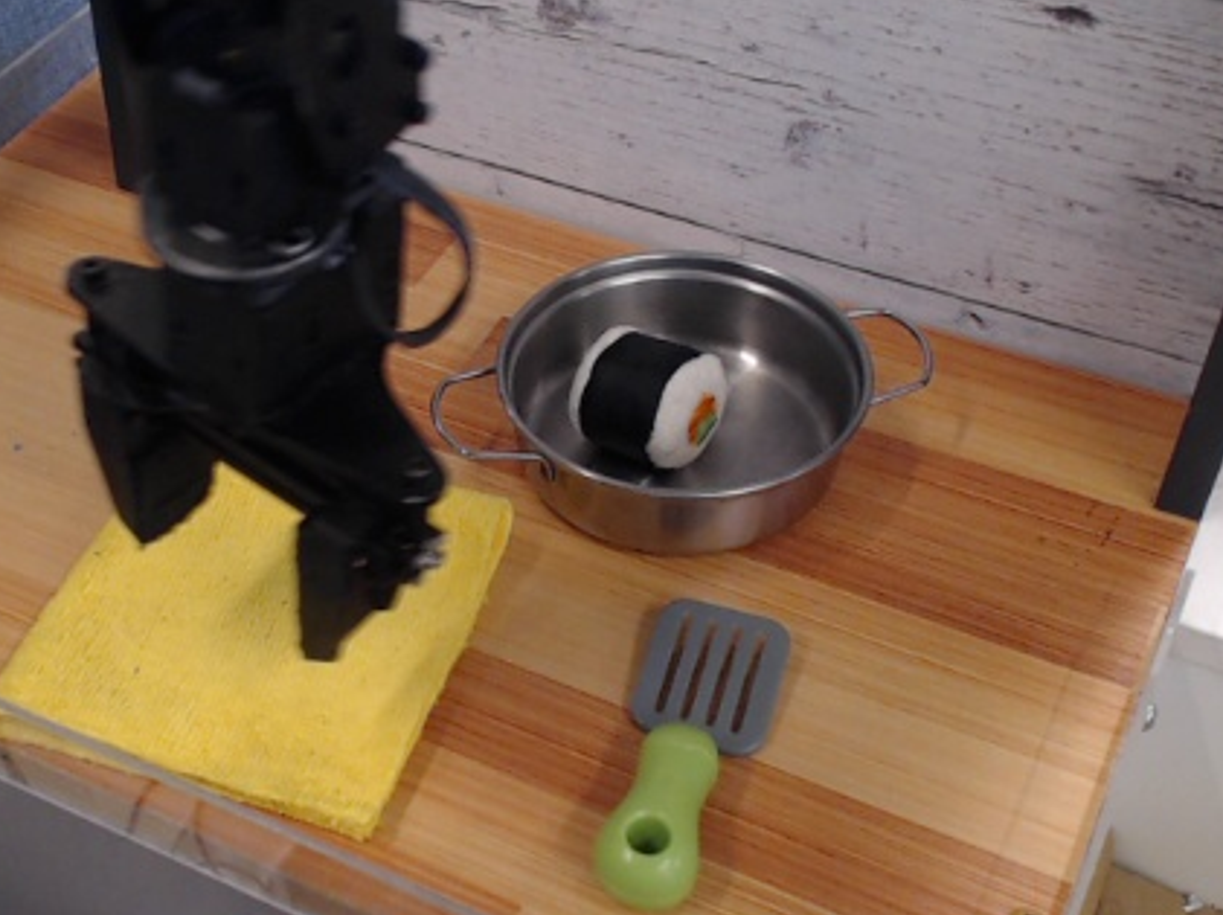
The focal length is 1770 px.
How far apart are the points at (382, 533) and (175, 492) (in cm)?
7.9
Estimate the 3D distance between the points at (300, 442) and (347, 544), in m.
0.023
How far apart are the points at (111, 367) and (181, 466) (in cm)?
4.0
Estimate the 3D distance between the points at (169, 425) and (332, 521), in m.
0.055
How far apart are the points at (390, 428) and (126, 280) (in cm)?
7.2
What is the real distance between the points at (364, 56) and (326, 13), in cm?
2.0
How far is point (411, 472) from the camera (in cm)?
35.6
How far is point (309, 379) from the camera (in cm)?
36.8
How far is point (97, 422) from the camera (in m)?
0.398
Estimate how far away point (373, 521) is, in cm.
36.6
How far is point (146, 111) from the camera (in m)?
0.318
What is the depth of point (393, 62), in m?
0.323
